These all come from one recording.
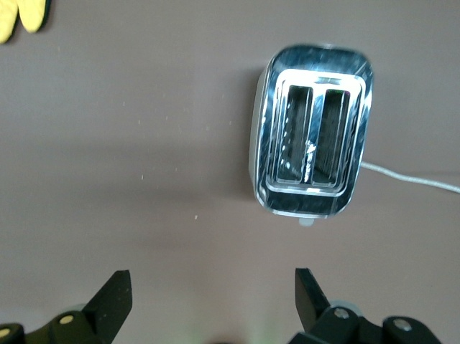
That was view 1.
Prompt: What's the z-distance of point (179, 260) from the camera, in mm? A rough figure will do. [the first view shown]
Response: 631 mm

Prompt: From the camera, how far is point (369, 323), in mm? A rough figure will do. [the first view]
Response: 104 mm

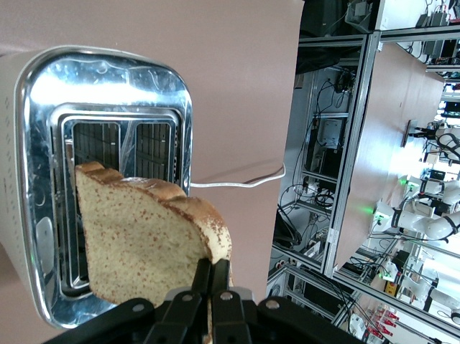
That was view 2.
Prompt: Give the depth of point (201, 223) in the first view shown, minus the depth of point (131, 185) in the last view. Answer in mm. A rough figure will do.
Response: 433 mm

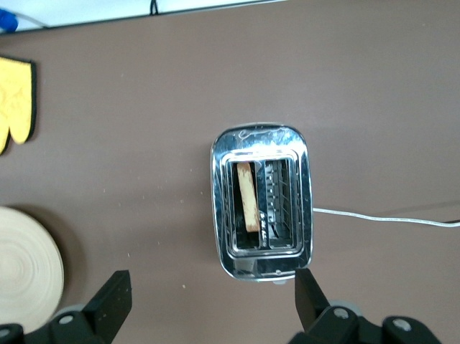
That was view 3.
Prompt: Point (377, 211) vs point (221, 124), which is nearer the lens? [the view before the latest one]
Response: point (221, 124)

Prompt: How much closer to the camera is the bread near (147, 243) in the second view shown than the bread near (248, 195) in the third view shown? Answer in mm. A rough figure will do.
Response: 253 mm

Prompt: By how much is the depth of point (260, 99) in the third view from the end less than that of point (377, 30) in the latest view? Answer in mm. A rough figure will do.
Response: 177 mm

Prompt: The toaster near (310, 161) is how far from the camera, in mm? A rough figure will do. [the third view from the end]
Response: 406 mm

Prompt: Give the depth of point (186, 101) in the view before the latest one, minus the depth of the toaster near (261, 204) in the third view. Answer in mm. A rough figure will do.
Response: -158 mm

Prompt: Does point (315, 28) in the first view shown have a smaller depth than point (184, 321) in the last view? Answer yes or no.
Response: yes

